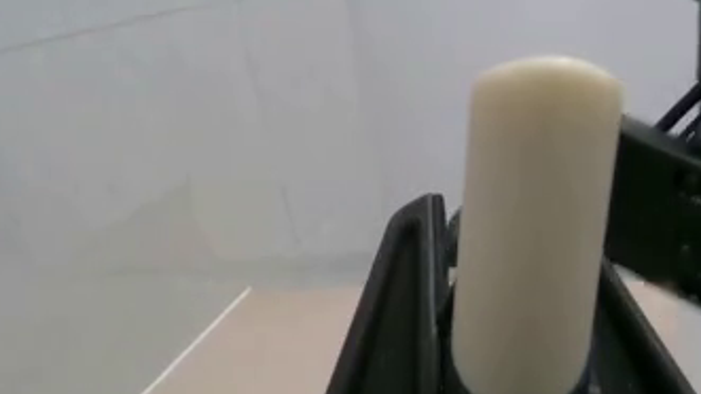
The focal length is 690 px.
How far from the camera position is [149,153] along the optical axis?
846mm

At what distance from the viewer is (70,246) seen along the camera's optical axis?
72.5cm

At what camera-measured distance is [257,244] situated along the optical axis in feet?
3.431

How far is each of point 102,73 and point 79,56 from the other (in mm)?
33

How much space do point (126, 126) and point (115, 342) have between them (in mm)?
239

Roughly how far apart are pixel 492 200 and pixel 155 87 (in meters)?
0.847

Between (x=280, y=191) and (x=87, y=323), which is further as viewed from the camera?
(x=280, y=191)

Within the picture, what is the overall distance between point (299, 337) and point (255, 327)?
74 millimetres

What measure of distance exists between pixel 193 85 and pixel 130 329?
1.069 feet

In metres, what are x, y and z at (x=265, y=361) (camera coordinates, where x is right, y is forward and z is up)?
(-0.103, 0.846, -0.201)

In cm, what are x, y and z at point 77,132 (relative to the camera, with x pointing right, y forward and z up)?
(-27.5, 75.2, 6.3)

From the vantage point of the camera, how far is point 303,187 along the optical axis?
1.183m

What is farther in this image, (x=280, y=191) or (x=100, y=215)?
(x=280, y=191)

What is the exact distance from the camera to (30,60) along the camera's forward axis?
0.708 metres

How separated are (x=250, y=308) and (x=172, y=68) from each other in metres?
0.330

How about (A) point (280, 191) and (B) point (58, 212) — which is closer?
(B) point (58, 212)

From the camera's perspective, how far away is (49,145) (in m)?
0.716

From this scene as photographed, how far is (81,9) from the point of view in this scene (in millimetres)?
776

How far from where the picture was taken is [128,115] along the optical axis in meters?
0.823

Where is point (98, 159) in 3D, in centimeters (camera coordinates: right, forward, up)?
(-26.2, 77.1, 3.6)

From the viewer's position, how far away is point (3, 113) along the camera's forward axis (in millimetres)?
673
